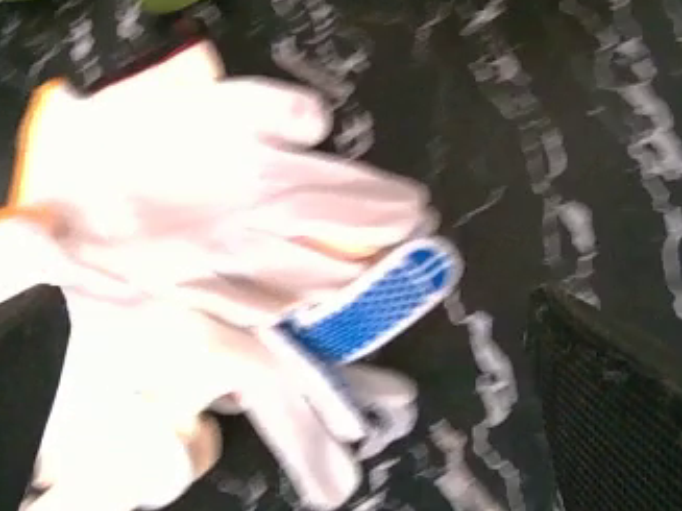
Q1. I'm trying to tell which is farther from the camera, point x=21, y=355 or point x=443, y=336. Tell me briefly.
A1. Farther: point x=443, y=336

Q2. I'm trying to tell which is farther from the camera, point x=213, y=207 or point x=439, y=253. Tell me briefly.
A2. Farther: point x=213, y=207

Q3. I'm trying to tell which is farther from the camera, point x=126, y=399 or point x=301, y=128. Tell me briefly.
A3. Farther: point x=301, y=128

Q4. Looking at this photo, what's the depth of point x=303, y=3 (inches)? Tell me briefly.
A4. Somewhere near 19.5 inches.

